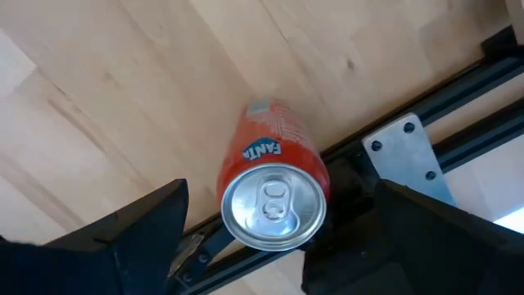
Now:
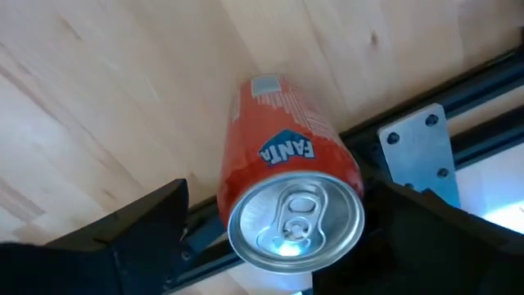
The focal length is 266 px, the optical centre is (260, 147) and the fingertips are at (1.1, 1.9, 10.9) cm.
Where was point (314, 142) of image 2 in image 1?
[282, 144]
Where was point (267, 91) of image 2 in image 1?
[258, 111]
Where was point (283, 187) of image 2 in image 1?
[259, 177]
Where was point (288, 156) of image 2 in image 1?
[262, 154]
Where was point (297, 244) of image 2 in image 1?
[277, 224]
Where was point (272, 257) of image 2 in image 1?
[259, 237]
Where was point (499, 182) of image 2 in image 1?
[495, 183]
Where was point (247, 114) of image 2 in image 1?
[242, 131]
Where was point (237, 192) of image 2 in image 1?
[226, 183]
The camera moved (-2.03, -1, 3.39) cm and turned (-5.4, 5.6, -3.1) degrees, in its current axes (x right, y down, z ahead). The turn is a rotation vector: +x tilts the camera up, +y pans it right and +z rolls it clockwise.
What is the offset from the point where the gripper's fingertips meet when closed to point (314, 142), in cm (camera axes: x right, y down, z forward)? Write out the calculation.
Match in image 1: (282, 144)
Lens distortion: small
Corrected for the turn = (282, 144) rotated by (5.4, -5.6, 3.1) degrees = (257, 119)
Shift in x = 257 - 314 = -57 px
Pixels from centre = 257 - 260 = -3 px
Depth = (focal length × move right - pixels from centre × move ahead) / shift = (266 × (-2.03) - (-3) × 3.39) / (-57) = (-539.98 - (-10.17)) / (-57) = -529.81 / (-57) = 9.3 cm
Right of the camera = (x - centre x) × depth / focal length = (314 - 260) × 9.3 / 266 = 1.9 cm
Down from the camera = (y - centre y) × depth / focal length = (142 - 147) × 9.3 / 266 = -0.2 cm
From the fingertips = (right, down, depth) - fingertips = (1.9, -0.2, 9.3) - (1.1, 1.9, 10.9) = (0.8, -2.1, -1.6) cm
Would the fingertips close on that exact spot? no
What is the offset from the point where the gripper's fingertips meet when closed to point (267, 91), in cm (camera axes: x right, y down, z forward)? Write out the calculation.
Match in image 1: (258, 111)
Lens distortion: small
Corrected for the turn = (258, 111) rotated by (5.4, -5.6, 3.1) degrees = (234, 84)
Shift in x = 234 - 267 = -33 px
Pixels from centre = 234 - 260 = -26 px
Depth = (focal length × move right - pixels from centre × move ahead) / shift = (266 × (-2.03) - (-26) × 3.39) / (-33) = (-539.98 - (-88.14)) / (-33) = -451.84 / (-33) = 13.7 cm
Right of the camera = (x - centre x) × depth / focal length = (267 - 260) × 13.7 / 266 = 0.4 cm
Down from the camera = (y - centre y) × depth / focal length = (91 - 147) × 13.7 / 266 = -2.9 cm
From the fingertips = (right, down, depth) - fingertips = (0.4, -2.9, 13.7) - (1.1, 1.9, 10.9) = (-0.7, -4.8, 2.8) cm
Would the fingertips close on that exact spot? no
